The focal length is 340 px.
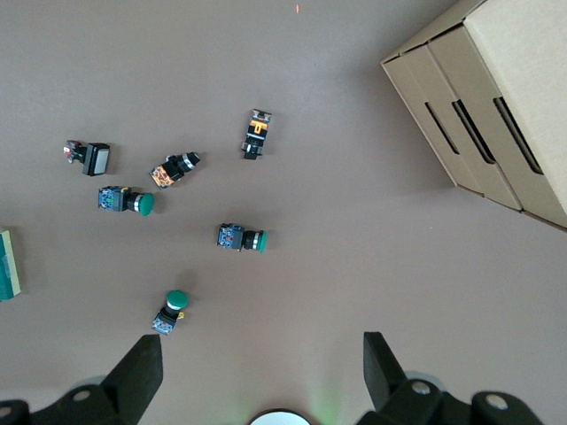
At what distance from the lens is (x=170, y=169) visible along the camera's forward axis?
0.532 m

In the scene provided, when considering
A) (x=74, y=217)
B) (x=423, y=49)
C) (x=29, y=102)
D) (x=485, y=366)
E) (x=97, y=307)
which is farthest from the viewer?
(x=485, y=366)

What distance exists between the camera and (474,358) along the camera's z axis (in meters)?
0.677

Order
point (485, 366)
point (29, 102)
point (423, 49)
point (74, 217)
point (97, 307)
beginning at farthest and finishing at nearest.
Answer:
point (485, 366), point (97, 307), point (74, 217), point (29, 102), point (423, 49)

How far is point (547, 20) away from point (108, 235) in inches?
25.10

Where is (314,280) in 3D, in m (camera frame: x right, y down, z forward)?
(0.052, 0.120, 0.623)

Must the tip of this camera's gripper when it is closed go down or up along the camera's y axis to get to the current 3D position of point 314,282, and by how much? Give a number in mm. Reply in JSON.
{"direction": "down", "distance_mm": 66}

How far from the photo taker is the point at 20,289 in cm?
61.5

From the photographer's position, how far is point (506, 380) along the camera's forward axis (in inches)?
27.30

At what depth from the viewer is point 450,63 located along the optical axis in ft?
1.118

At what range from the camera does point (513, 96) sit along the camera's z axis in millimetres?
297

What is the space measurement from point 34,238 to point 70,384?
1.018 feet

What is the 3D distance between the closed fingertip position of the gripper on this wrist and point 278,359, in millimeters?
554

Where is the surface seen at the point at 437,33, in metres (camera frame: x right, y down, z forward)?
(0.148, -0.176, 0.331)

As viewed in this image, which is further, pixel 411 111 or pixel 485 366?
pixel 485 366

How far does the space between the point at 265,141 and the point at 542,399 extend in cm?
77.5

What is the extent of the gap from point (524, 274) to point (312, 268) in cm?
39.5

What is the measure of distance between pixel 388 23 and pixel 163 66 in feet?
1.126

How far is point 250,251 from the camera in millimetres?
604

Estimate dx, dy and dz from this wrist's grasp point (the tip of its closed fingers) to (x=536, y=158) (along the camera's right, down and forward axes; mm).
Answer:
(244, -112, 152)

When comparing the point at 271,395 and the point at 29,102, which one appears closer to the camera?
the point at 29,102

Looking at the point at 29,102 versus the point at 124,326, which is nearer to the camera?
the point at 29,102

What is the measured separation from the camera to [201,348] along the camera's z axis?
659mm

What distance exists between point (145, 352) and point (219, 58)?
481mm

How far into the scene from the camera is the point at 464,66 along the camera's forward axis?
32.2cm

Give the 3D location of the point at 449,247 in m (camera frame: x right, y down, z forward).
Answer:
(0.293, 0.060, 0.610)

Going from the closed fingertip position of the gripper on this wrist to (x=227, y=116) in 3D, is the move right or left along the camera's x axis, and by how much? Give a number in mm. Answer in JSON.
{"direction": "left", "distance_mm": 81}
